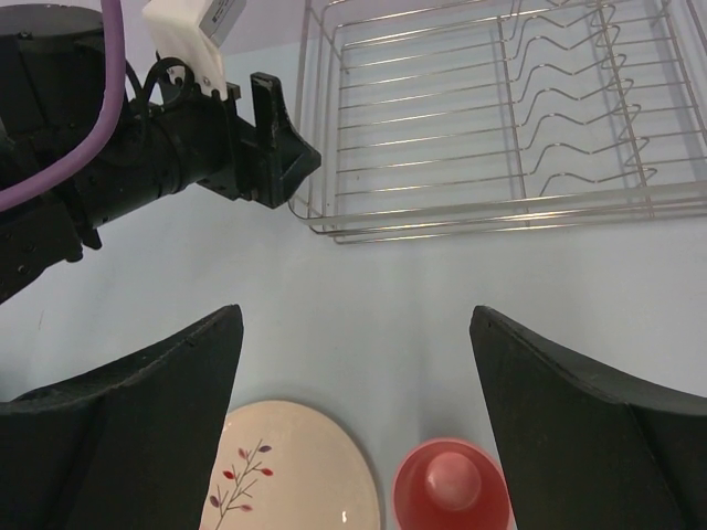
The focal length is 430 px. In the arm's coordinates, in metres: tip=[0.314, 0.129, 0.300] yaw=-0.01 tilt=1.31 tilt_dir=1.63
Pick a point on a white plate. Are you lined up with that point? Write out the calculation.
White plate: pixel (291, 472)
Spot straight below the gripper: (430, 392)
Gap right in the picture ~ -0.133 m
Gap up in the picture ~ -0.069 m
Picture right, in the arm's axes = (cos(yaw), sin(yaw)) = (cos(-0.01), sin(-0.01)) = (1.000, -0.010)
Picture up, in the arm's axes = (-sin(yaw), cos(yaw)) = (0.010, 1.000)
Move = gap right * picture right + gap up * picture up = -0.133 * (1.000, -0.010) + (-0.069) * (0.010, 1.000) = (-0.134, -0.068) m
New position = tip + move = (0.314, 0.129) + (-0.134, -0.068) = (0.180, 0.061) m
Length of the move = sqrt((-0.134)**2 + (-0.068)**2) = 0.150 m
Lined up (within 0.02 m)? 0.150 >= 0.02, so no
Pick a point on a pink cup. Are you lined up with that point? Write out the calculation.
Pink cup: pixel (450, 486)
Spot straight below the gripper: (430, 392)
Gap right in the picture ~ 0.012 m
Gap up in the picture ~ -0.079 m
Picture right, in the arm's axes = (cos(yaw), sin(yaw)) = (cos(-0.01), sin(-0.01)) = (1.000, -0.010)
Picture up, in the arm's axes = (-sin(yaw), cos(yaw)) = (0.010, 1.000)
Move = gap right * picture right + gap up * picture up = 0.012 * (1.000, -0.010) + (-0.079) * (0.010, 1.000) = (0.011, -0.079) m
New position = tip + move = (0.314, 0.129) + (0.011, -0.079) = (0.325, 0.050) m
Length of the move = sqrt(0.011**2 + (-0.079)**2) = 0.080 m
Lined up (within 0.02 m)? 0.080 >= 0.02, so no
